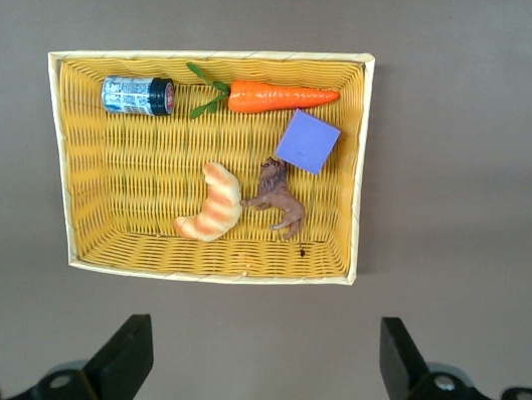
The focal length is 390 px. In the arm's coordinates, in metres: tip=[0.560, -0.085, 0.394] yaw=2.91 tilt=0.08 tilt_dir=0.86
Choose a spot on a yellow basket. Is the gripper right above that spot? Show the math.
Yellow basket: at (358, 162)
Spot straight below the gripper: (296, 175)
Error right in the picture ≈ 0.077 m
Error up in the picture ≈ 0.025 m
Picture right, in the arm's axes = (cos(yaw), sin(yaw)) = (cos(2.91), sin(2.91)) = (-0.973, 0.230)
Picture up, in the arm's axes = (-sin(yaw), cos(yaw)) = (-0.230, -0.973)
Move = error right × picture right + error up × picture up = 0.077 × (-0.973, 0.230) + 0.025 × (-0.230, -0.973) = (-0.081, -0.007) m
Goal = tip + move = (0.560, -0.085) + (-0.081, -0.007) = (0.479, -0.092) m
Distance to move = √((-0.081)² + (-0.007)²) = 0.081 m
Lined up (within 0.02 m)? 0.081 ≥ 0.02, so no
